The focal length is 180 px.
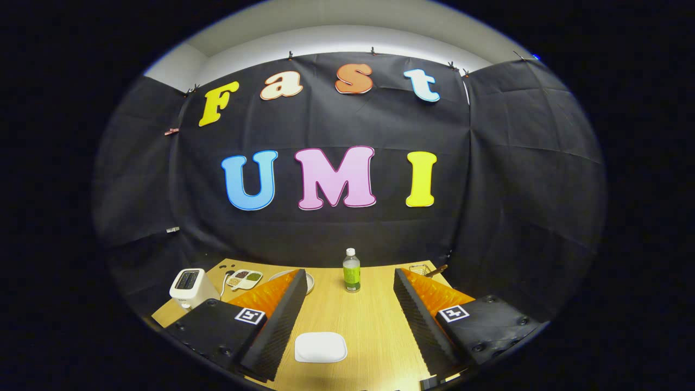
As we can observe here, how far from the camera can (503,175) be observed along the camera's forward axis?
646mm

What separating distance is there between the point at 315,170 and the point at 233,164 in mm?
458

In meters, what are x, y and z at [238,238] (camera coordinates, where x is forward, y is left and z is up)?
(0.833, 0.642, -0.232)

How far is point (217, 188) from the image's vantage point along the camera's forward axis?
78.4 centimetres

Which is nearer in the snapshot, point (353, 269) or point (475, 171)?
point (353, 269)

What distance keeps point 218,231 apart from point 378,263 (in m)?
0.955

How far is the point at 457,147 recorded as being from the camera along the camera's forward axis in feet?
2.650

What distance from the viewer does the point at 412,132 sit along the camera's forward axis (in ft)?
2.572

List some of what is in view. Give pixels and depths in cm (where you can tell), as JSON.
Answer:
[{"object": "flat white rounded slab", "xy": [320, 347]}, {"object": "white toaster", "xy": [187, 288]}, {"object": "small white divided tray", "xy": [244, 278], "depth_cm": 63.2}, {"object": "wooden table", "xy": [374, 320], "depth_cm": 43.5}, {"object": "green bottle", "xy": [352, 270], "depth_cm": 57.2}, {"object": "plate", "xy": [309, 281]}]

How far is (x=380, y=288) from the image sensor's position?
0.620 meters

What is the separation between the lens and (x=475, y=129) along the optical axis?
2.501 feet

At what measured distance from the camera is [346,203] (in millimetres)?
823

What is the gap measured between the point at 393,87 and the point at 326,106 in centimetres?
37.6

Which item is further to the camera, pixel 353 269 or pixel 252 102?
pixel 252 102

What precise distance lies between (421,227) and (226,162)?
43.85 inches

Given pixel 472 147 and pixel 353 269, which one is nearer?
pixel 353 269

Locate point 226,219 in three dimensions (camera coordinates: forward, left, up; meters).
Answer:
(0.814, 0.708, -0.106)

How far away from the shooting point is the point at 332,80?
70.8 cm
